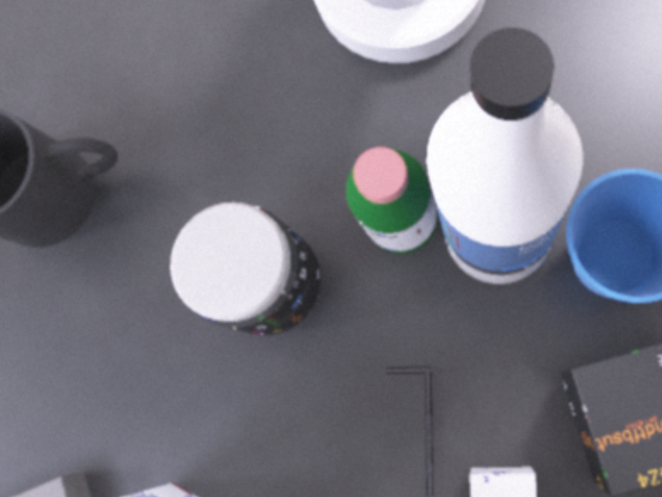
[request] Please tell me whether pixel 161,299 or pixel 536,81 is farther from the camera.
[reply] Pixel 161,299 is more distant.
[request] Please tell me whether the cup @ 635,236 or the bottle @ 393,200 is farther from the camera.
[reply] The cup is more distant.
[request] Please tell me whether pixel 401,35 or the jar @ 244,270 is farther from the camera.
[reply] Pixel 401,35 is more distant.
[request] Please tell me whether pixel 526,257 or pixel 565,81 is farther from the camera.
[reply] Pixel 565,81 is more distant.
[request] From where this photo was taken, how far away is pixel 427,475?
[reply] The depth is 548 mm.
